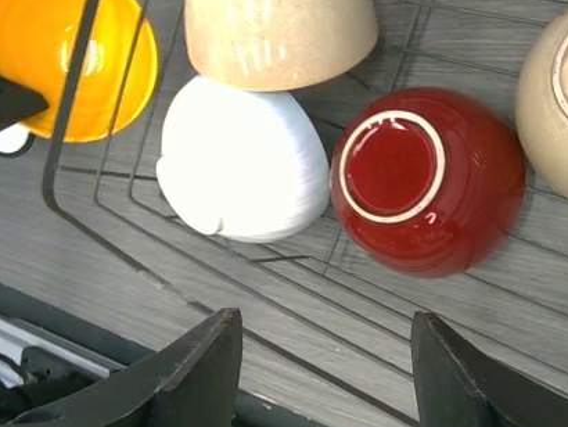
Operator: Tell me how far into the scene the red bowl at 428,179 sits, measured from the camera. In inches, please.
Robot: 10.8 in
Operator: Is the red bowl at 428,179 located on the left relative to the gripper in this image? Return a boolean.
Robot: False
